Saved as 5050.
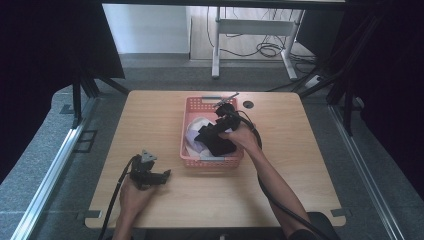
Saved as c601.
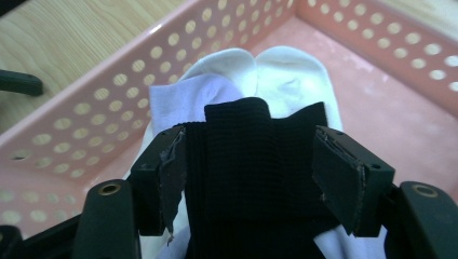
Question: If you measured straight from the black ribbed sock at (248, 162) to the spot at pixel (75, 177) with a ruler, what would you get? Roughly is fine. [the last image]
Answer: ~15 centimetres

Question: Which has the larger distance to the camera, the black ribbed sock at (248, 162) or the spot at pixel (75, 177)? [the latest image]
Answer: the spot at pixel (75, 177)

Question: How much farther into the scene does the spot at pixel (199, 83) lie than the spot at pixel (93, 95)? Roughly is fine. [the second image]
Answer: ~5 centimetres

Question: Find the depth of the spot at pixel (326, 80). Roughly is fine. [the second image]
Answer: ~20 centimetres

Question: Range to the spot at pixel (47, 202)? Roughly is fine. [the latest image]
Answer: ~16 centimetres

